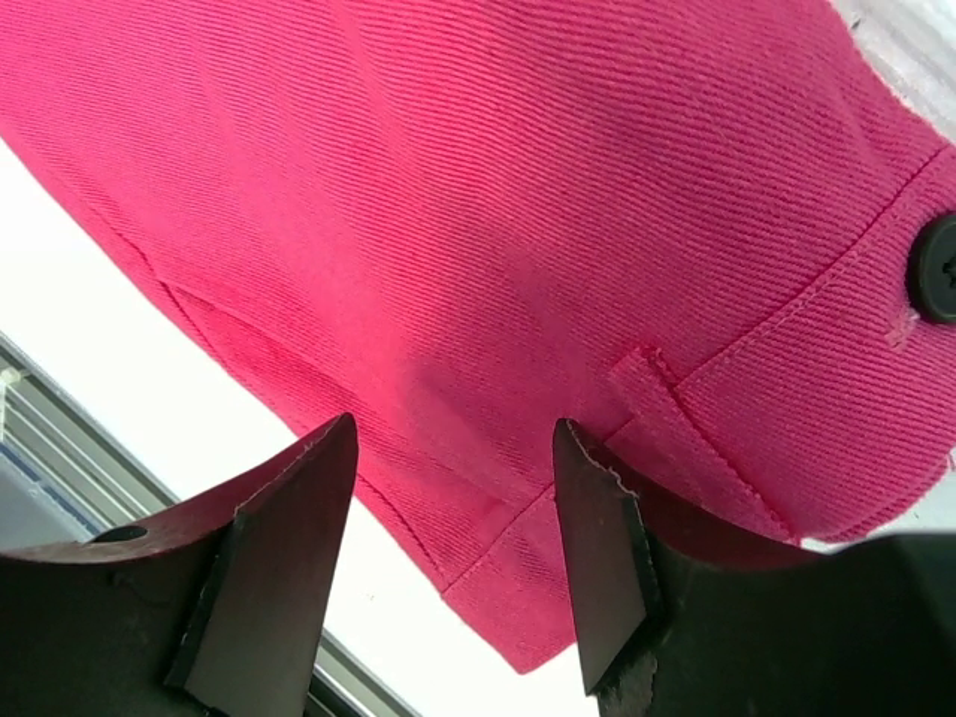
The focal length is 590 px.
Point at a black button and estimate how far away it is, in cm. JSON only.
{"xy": [931, 272], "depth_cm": 9.6}
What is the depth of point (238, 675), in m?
0.078
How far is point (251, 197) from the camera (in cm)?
17.4
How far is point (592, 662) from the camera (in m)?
0.103
